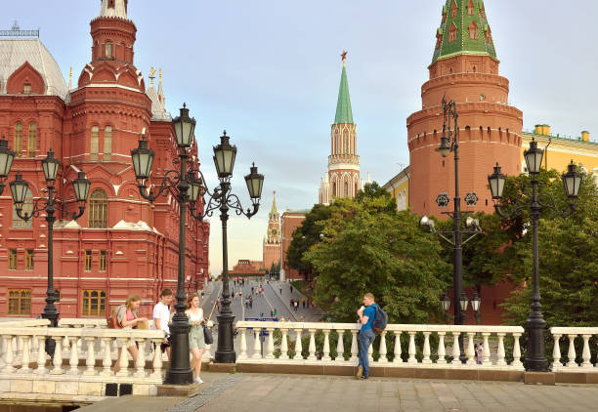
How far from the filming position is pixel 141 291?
5112 centimetres

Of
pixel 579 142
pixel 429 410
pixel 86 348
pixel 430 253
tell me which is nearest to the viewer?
pixel 429 410

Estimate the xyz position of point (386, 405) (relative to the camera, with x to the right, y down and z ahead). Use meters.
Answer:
(1.44, 3.29, 11.33)

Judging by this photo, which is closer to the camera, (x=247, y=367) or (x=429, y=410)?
(x=429, y=410)

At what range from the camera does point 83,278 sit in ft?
166

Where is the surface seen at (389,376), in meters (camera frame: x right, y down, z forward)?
(1.91, 3.60, 14.56)

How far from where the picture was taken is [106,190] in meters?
51.2

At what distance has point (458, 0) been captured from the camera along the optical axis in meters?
64.9

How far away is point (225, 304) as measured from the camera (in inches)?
651

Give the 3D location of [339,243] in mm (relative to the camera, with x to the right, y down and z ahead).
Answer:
(2241, 2079, 38062)

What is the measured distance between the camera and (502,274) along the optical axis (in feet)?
168

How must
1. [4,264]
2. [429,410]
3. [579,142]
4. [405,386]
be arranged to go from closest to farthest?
[429,410] < [405,386] < [4,264] < [579,142]

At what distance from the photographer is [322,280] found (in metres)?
38.1

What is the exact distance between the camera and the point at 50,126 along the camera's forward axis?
51.8 m

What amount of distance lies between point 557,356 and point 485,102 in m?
49.3

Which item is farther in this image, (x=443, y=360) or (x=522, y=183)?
(x=522, y=183)

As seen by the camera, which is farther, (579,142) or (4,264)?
(579,142)

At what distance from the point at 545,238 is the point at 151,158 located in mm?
28140

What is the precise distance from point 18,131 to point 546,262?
38.9 m

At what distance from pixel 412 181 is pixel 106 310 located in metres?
30.5

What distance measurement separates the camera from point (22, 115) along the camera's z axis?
52.1 m

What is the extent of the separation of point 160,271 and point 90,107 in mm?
14611

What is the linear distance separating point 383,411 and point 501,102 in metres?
57.6
